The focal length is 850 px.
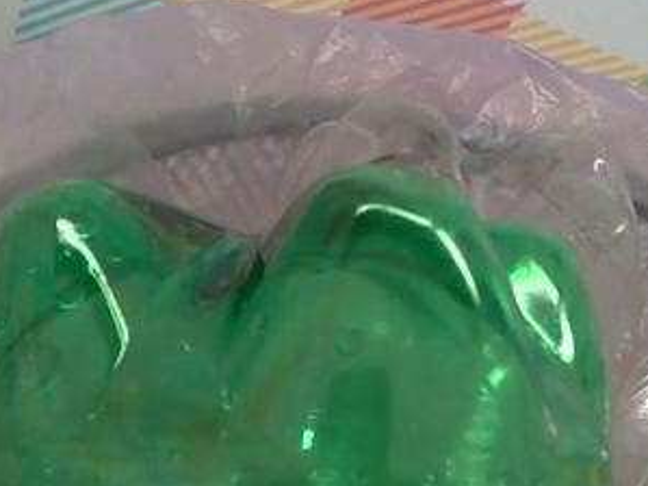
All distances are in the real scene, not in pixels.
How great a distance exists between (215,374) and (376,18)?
45.1cm

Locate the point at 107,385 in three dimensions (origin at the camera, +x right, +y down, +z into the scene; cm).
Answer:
(-1.8, 1.2, 7.0)

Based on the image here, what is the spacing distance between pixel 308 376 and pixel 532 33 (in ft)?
1.521

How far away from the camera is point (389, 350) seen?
71 mm

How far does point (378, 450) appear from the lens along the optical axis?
0.067 meters

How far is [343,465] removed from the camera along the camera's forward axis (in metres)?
0.066

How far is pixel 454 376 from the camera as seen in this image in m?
0.071

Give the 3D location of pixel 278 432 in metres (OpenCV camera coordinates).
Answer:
(-0.004, 0.015, 0.067)

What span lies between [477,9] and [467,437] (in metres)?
0.450

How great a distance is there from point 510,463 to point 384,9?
45.0 cm

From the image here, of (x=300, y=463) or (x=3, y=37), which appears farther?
(x=3, y=37)

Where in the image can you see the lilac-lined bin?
(558,94)

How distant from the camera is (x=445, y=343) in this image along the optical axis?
7.2 cm

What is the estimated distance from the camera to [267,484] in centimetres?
6.5

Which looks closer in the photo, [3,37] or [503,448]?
[503,448]

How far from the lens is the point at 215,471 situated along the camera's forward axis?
6.6cm

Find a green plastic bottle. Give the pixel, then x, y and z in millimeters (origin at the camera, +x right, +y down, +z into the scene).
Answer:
[278,458], at (-4, 17, 66)

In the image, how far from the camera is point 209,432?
0.221 feet
